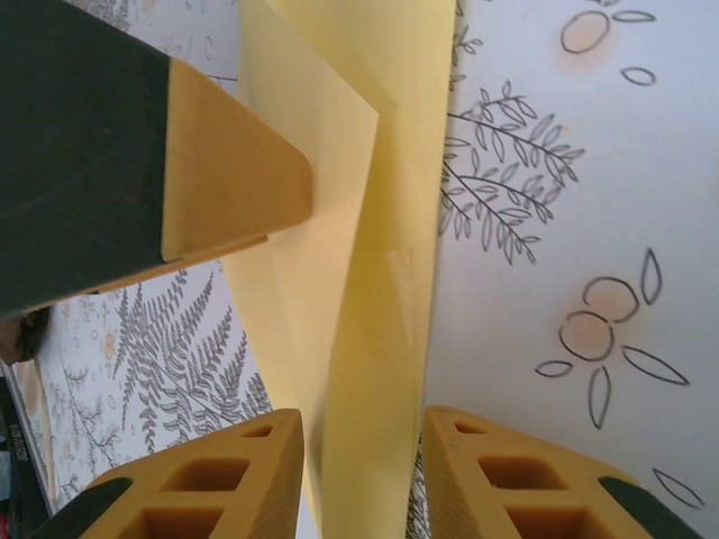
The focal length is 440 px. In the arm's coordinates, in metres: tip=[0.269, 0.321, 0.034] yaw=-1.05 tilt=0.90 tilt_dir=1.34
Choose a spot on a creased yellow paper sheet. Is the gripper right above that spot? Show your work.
Creased yellow paper sheet: pixel (388, 47)
Where the gripper would land: (412, 416)
Gap right in the image ≈ -0.001 m
Gap up in the image ≈ 0.093 m
Image right, in the arm's axes = (cos(yaw), sin(yaw)) = (cos(-1.05), sin(-1.05)) = (0.498, -0.867)
Image up, in the arm's axes = (-sin(yaw), cos(yaw)) = (0.867, 0.498)
Move = gap right * image right + gap up * image up = -0.001 * (0.498, -0.867) + 0.093 * (0.867, 0.498) = (0.080, 0.047) m
Target = tip + move = (0.269, 0.321) + (0.080, 0.047) = (0.349, 0.368) m
Distance to move = sqrt(0.080^2 + 0.047^2) = 0.093 m
Lined up (within 0.02 m)? 0.093 >= 0.02, so no
